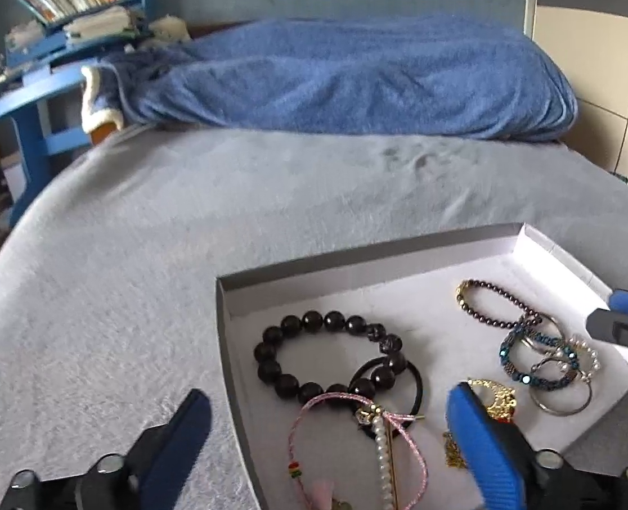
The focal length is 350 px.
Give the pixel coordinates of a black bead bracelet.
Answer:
(325,356)

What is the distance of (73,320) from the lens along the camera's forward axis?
0.775ft

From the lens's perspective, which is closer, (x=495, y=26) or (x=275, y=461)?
(x=275, y=461)

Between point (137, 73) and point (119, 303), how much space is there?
2.670 ft

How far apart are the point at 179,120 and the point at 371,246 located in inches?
28.41

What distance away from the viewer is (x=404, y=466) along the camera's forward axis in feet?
0.486

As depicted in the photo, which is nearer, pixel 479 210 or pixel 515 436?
pixel 515 436

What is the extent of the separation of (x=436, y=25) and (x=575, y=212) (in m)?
0.872

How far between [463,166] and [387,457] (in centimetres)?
54.1

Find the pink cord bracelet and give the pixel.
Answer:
(359, 469)

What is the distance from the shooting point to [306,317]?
229 millimetres

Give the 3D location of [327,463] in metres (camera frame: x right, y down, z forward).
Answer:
(0.006, 0.104, 0.152)

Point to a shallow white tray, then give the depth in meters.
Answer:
[375,266], 0.266 meters

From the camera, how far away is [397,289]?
0.880ft

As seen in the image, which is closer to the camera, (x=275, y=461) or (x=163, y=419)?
(x=275, y=461)

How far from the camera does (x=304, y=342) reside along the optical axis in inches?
8.82

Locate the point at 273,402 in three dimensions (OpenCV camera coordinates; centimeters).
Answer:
(-2.4, 8.4, 18.4)

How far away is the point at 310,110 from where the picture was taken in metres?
0.799

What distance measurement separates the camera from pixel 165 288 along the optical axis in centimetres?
27.8

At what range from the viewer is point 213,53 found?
37.64 inches

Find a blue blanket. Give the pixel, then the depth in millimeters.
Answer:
(348, 75), 789 millimeters
